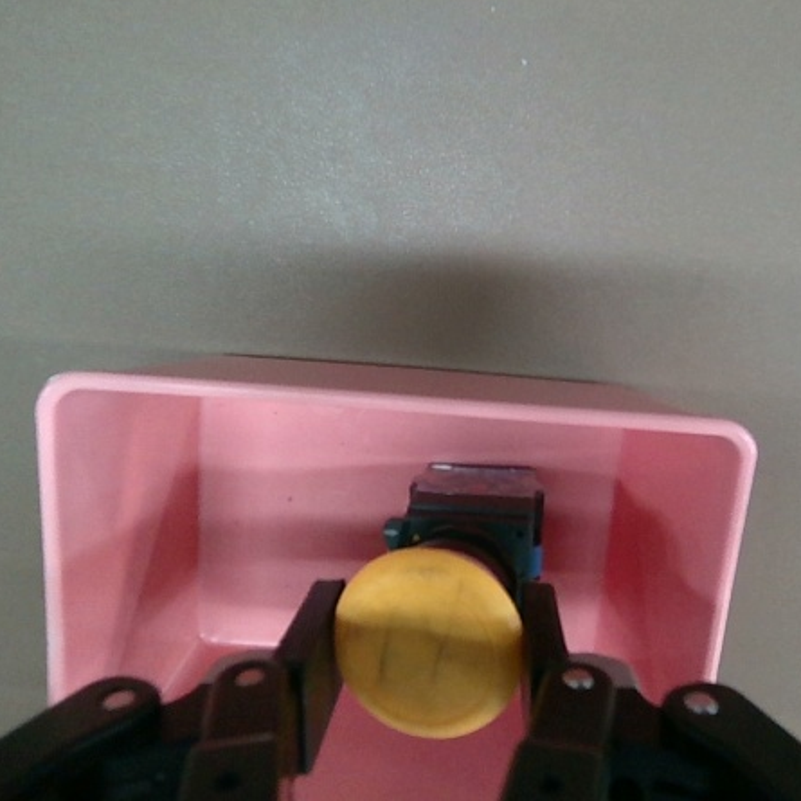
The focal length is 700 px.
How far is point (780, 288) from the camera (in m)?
0.21
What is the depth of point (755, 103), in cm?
20.2
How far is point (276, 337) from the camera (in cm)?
20.4
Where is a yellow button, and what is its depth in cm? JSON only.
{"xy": [429, 629], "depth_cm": 13.4}
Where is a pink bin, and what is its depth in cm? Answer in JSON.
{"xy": [216, 485], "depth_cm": 21.0}
